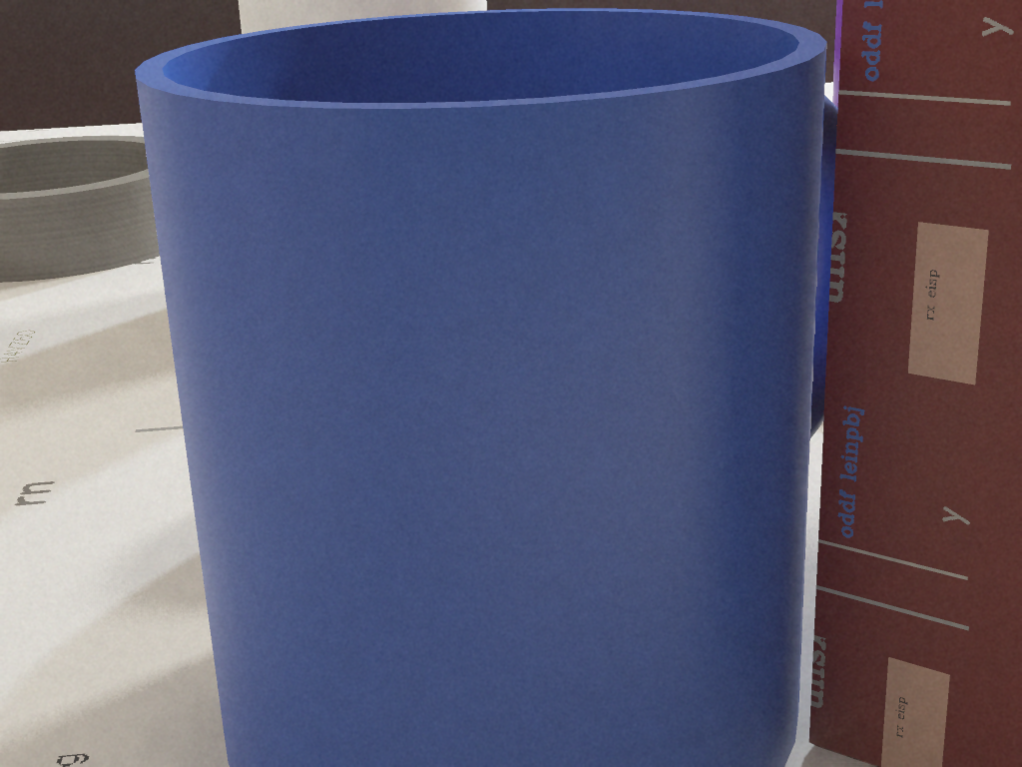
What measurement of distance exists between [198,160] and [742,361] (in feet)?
0.195

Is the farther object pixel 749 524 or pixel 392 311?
pixel 749 524

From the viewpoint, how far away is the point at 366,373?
13.8cm

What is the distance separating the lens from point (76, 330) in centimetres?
35.5

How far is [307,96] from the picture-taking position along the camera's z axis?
19.2 cm

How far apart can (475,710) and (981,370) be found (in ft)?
0.217

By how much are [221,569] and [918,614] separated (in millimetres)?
83

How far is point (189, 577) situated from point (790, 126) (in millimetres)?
133

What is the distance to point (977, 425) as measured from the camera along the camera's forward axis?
154 mm

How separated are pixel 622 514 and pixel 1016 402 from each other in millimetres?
45

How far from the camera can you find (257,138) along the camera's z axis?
0.438ft

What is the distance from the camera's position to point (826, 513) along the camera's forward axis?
0.168m

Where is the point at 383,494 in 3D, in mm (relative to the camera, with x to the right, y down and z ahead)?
(-13, 11, 142)

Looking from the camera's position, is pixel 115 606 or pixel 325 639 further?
pixel 115 606

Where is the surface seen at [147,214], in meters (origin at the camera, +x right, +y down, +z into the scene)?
(-0.107, -0.050, 0.411)

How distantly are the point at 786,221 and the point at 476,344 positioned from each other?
0.037m

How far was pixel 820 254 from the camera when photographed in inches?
8.55

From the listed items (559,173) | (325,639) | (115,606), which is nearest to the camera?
(559,173)

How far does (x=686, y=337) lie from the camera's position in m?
0.140

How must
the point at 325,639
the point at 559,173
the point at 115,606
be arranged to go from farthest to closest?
the point at 115,606 > the point at 325,639 > the point at 559,173

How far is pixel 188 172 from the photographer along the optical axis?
14.2 centimetres

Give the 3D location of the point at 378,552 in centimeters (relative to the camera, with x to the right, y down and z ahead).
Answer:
(-1.4, 1.8, 14.5)
